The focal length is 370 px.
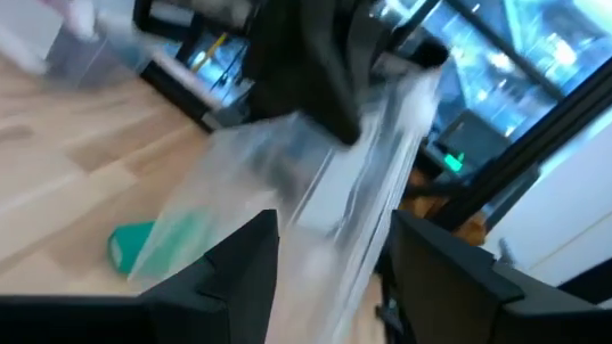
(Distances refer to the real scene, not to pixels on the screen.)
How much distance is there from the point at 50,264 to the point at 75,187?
0.109 m

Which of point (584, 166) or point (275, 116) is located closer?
point (275, 116)

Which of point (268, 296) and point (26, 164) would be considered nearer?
point (268, 296)

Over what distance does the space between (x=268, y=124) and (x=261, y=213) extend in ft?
0.354

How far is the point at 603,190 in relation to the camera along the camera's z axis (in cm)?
226.5

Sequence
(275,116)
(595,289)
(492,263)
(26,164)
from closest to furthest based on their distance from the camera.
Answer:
(492,263), (275,116), (26,164), (595,289)

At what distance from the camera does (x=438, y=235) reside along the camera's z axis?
0.086m

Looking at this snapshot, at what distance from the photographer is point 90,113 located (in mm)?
522

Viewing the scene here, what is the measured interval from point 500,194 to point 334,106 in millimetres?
554

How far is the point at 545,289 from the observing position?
6.2 centimetres

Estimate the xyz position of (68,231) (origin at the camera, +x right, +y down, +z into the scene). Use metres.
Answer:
(-0.244, 0.062, 0.368)

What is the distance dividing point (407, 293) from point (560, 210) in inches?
107.63

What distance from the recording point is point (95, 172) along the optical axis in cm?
44.9

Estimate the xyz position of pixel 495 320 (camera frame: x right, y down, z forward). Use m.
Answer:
(0.029, 0.023, 0.058)

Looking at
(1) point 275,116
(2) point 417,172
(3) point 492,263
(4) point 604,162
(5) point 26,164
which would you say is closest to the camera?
(3) point 492,263

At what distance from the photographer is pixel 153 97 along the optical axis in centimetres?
69.1

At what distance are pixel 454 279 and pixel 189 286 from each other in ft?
0.156

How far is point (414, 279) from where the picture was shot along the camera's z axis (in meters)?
0.086

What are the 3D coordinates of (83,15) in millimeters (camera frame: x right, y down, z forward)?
(-268, -189, 424)

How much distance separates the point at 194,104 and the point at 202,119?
1.60 inches

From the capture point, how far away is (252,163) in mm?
207

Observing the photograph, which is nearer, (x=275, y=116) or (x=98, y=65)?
(x=275, y=116)

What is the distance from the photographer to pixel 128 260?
366 mm
